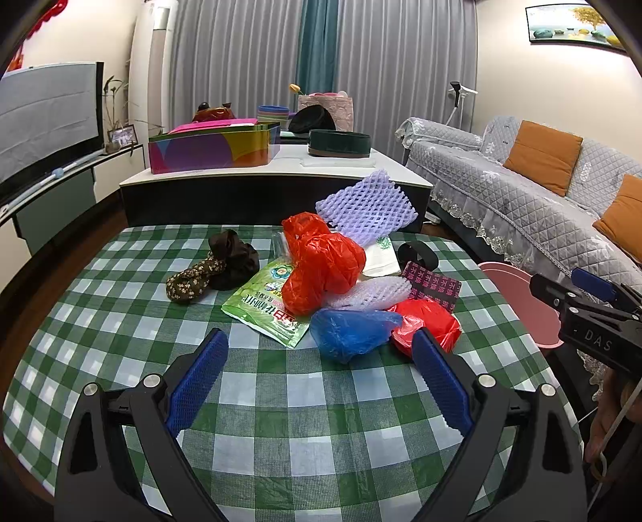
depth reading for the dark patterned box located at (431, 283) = 27.8 centimeters
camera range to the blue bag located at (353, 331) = 18.3 centimeters
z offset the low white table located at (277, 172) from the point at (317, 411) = 19.5 centimeters
